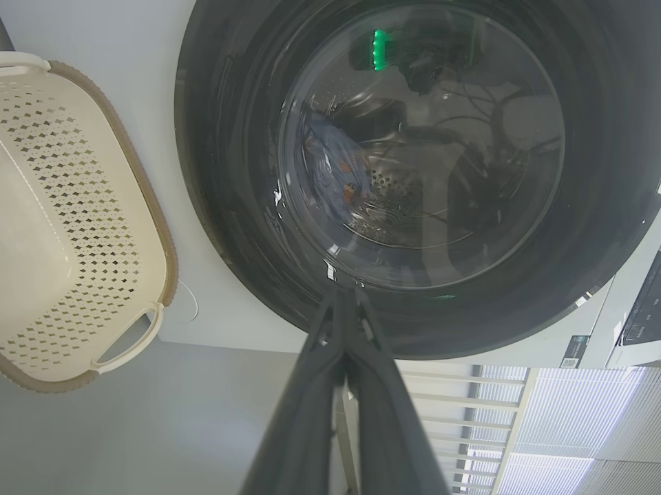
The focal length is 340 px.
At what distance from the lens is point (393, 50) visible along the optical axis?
1.011 ft

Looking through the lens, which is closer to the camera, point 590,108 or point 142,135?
point 590,108

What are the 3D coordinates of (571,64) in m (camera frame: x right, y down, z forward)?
(0.205, -0.156, 0.262)

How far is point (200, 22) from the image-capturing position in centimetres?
27.3

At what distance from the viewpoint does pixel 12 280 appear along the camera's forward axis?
0.402m

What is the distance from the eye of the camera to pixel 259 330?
512 millimetres

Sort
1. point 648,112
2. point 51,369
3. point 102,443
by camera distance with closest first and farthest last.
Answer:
point 648,112 → point 51,369 → point 102,443

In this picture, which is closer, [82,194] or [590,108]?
[590,108]

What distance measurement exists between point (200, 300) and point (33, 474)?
0.282 meters

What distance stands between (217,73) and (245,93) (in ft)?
0.090

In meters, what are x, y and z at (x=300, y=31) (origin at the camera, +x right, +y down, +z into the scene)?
(-0.027, -0.191, 0.290)

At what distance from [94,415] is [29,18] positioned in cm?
51.2

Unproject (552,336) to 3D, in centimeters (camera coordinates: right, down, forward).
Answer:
(28.4, 11.5, 41.0)

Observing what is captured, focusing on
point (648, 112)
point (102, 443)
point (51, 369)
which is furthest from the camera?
point (102, 443)

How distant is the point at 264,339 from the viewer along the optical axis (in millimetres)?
521

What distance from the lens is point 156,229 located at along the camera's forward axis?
0.434 meters

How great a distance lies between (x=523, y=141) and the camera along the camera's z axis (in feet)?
1.051

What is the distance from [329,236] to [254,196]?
0.110m

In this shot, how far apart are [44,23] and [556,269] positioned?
0.576 m

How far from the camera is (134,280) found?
439 millimetres

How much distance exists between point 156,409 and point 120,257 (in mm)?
349

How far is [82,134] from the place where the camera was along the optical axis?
0.369 metres

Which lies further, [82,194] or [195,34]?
[82,194]
